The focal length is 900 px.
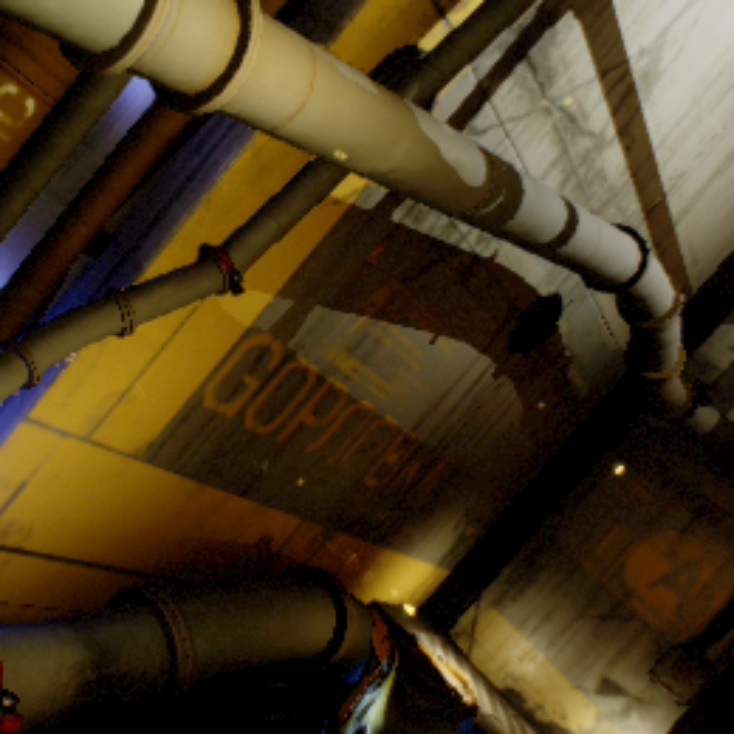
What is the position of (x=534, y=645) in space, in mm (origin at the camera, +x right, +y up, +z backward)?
(2294, -3951, -13664)

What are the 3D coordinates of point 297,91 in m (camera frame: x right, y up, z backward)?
(-0.35, 1.31, -4.19)

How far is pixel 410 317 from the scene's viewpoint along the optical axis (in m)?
8.75

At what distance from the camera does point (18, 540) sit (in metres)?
6.69

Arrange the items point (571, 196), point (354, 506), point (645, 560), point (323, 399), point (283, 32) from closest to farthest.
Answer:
point (283, 32) → point (323, 399) → point (571, 196) → point (354, 506) → point (645, 560)

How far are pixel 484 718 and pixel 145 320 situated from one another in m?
8.12

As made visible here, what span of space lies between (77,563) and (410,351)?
3.79 m

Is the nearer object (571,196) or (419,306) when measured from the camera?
(419,306)

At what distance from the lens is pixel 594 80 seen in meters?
8.44

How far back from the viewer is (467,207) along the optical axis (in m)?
5.91

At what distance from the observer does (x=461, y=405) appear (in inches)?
424

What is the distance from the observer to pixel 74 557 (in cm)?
733

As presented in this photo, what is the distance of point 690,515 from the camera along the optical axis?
528 inches

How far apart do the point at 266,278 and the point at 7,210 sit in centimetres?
234

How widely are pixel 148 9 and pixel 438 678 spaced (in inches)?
407

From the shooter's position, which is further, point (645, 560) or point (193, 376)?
point (645, 560)

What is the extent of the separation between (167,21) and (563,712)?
1206 centimetres

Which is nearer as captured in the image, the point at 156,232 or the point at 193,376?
the point at 156,232

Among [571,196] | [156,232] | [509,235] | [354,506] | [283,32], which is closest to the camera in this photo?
[283,32]

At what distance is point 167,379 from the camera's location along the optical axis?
267 inches

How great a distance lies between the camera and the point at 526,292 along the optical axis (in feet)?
33.3

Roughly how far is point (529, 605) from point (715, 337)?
477 centimetres

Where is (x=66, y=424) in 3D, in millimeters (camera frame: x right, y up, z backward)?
(-2183, -408, -6288)
